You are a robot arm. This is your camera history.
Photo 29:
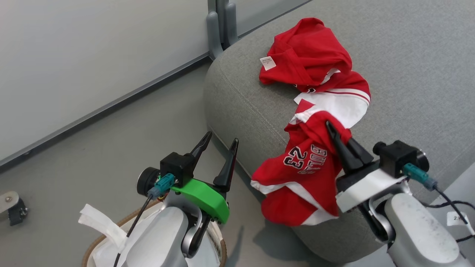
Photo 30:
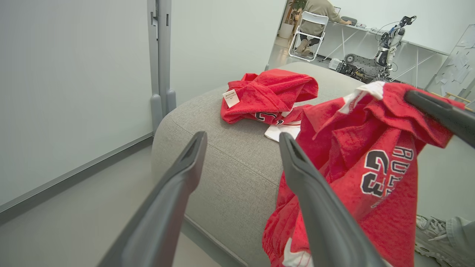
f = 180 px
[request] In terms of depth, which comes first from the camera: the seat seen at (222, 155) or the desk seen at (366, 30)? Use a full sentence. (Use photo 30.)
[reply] Comparing the seat seen at (222, 155) with the desk seen at (366, 30), the nearer to the camera is the seat.
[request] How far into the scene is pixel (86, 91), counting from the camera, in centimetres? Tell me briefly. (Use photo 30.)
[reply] The picture puts pixel (86, 91) at a depth of 45.8 centimeters.
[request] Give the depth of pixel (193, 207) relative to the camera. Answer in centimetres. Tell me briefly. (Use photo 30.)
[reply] The distance from the camera to pixel (193, 207) is 39.7 centimeters.
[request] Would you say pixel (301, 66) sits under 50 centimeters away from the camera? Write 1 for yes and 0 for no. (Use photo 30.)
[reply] 0
